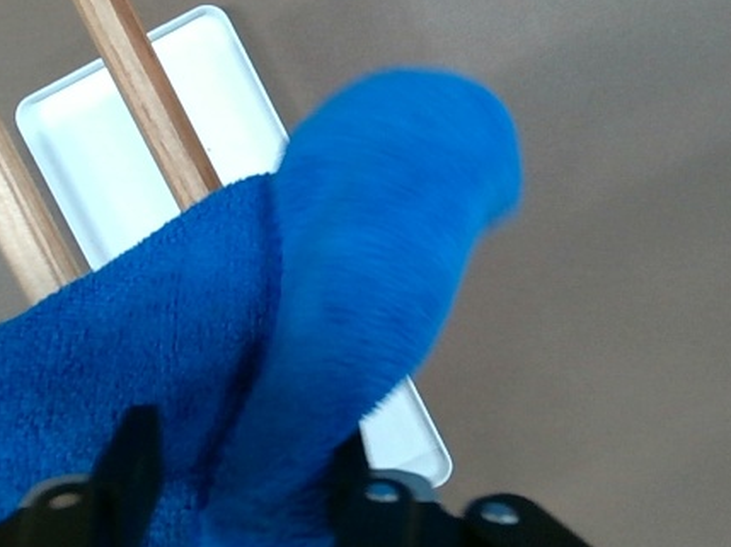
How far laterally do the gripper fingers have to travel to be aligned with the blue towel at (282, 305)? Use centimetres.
1.0 cm right

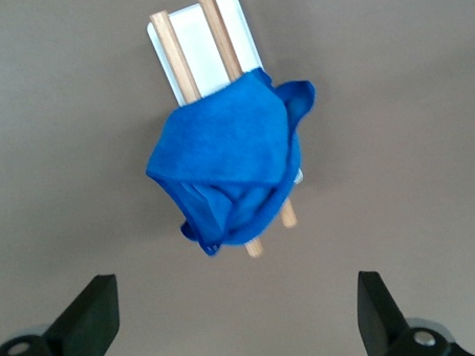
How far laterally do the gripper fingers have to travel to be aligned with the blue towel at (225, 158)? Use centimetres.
2.4 cm left

